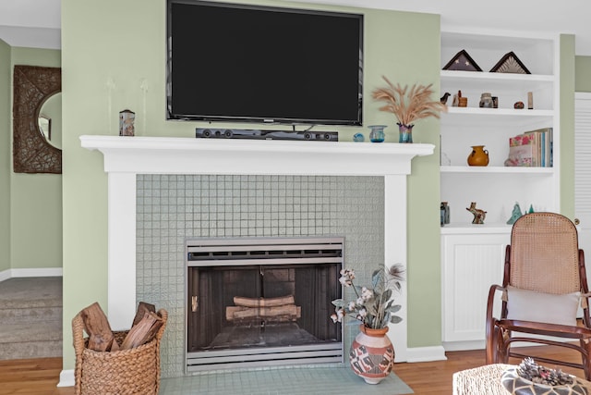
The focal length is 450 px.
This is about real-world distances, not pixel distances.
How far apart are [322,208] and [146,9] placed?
5.63ft

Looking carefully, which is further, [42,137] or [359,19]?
[42,137]

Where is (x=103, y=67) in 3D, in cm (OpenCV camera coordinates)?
(-120, -81, 283)

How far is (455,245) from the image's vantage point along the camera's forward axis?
3.35 metres

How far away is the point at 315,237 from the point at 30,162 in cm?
276

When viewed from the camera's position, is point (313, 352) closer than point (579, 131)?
Yes

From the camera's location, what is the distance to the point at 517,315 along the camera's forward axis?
2807 millimetres

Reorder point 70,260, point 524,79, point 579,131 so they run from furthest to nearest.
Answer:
point 579,131 → point 524,79 → point 70,260

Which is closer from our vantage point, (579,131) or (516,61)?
(516,61)

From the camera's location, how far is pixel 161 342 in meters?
2.88

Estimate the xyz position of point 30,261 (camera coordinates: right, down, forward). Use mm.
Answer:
(-2398, 577, 4098)

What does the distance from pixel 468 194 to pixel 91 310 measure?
2987 mm

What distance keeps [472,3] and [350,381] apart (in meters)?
2.63

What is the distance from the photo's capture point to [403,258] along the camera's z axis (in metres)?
3.20

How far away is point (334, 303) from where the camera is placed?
297 centimetres

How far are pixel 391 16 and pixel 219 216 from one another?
186cm

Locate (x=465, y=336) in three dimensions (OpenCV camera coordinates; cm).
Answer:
(127, 103, 338)

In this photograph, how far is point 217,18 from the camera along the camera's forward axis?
2.93 metres

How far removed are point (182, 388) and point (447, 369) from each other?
1753mm

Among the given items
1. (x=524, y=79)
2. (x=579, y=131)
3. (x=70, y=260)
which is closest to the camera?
(x=70, y=260)

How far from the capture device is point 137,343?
2.55 metres

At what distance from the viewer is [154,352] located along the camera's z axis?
258 centimetres

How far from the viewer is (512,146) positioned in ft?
12.6
